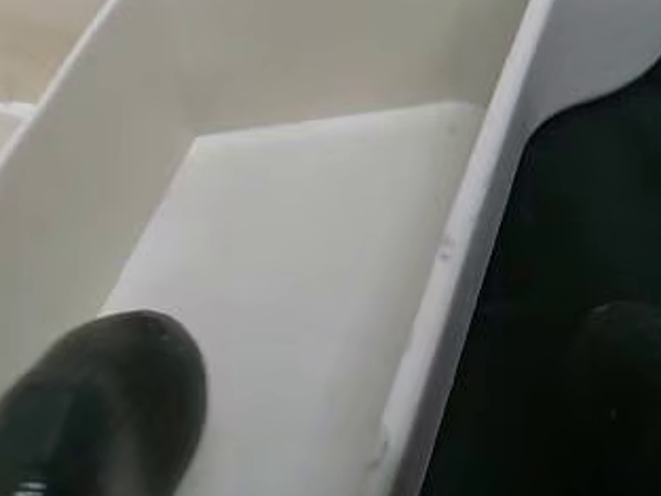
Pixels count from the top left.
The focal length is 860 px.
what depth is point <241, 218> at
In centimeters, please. 14.4 cm.
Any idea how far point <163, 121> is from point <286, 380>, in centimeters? 5.7 cm.
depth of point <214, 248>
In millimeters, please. 141 mm.
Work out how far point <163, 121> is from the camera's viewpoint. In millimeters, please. 151 mm.
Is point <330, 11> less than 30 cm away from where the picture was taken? Yes.
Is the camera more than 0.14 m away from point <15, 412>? No.
